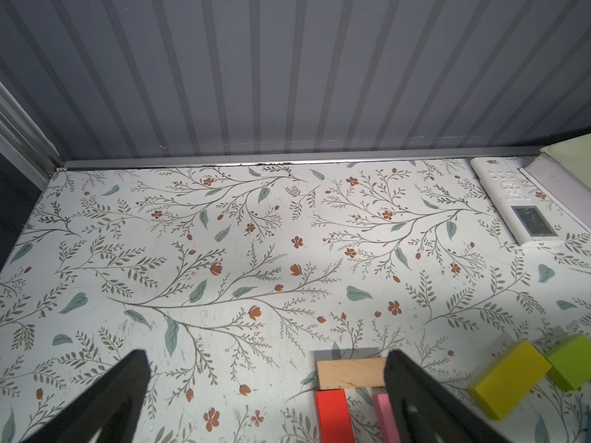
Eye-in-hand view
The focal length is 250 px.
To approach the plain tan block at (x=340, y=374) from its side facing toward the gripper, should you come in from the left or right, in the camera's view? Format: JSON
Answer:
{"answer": "left"}
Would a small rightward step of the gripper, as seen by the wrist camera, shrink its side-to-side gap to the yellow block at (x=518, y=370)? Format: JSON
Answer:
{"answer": "yes"}
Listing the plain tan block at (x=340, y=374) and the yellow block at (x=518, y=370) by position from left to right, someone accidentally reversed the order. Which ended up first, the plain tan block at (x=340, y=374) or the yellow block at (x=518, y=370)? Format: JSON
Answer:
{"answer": "the yellow block"}
